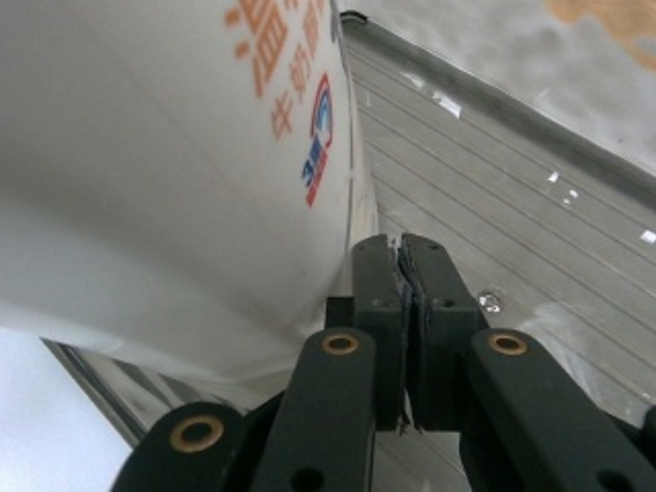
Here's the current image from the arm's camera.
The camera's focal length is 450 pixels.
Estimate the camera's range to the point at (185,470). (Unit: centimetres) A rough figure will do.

5

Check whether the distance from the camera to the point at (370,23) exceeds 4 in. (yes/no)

yes

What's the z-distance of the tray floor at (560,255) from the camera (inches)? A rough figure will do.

6

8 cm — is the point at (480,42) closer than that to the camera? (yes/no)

no

